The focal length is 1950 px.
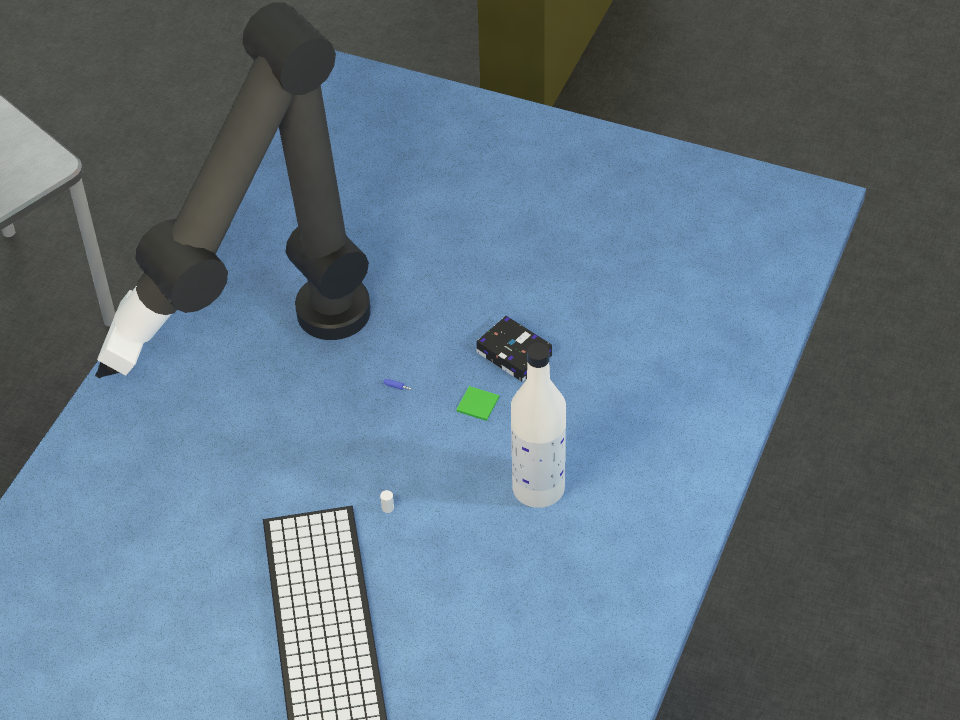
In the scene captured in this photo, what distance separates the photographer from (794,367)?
2970 millimetres

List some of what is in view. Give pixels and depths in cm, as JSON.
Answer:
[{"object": "tile", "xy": [477, 403], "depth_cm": 292.4}, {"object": "keyboard", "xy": [323, 617], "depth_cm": 267.3}]

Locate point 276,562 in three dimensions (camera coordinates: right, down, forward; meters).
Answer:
(-0.285, 0.284, 2.731)

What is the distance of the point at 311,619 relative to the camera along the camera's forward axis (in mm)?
2668

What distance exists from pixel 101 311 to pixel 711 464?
178.5cm

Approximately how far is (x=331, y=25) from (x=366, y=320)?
1.982m

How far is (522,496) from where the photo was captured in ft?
9.171

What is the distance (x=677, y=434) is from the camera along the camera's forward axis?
9.457ft

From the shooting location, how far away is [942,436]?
396.3 centimetres

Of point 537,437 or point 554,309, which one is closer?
point 537,437

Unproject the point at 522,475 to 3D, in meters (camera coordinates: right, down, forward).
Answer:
(0.060, 0.163, 2.757)

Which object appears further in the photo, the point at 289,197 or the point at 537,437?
the point at 289,197

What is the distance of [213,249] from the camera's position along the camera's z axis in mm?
2624

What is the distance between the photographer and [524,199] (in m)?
3.209

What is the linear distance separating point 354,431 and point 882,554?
4.378 feet

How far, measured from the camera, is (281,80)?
8.489ft

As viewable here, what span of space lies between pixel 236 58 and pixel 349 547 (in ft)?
7.549

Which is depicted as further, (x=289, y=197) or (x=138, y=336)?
(x=289, y=197)
